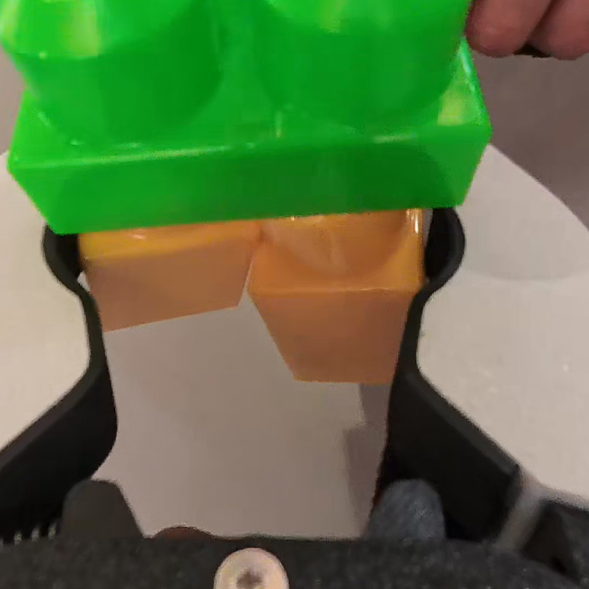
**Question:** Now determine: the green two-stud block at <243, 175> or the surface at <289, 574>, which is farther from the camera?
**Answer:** The green two-stud block at <243, 175>

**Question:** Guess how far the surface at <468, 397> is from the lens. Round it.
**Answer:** 7 centimeters

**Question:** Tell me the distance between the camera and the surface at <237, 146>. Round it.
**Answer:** 7 centimeters

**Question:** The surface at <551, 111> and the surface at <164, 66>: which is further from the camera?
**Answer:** The surface at <551, 111>

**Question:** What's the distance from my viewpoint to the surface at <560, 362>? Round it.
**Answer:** 8 centimeters

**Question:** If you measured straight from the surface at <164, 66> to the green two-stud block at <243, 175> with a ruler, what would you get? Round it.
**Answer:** 2 centimeters

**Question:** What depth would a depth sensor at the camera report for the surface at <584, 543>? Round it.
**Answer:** 6 centimeters

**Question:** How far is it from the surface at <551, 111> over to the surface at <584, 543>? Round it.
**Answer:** 21 centimeters

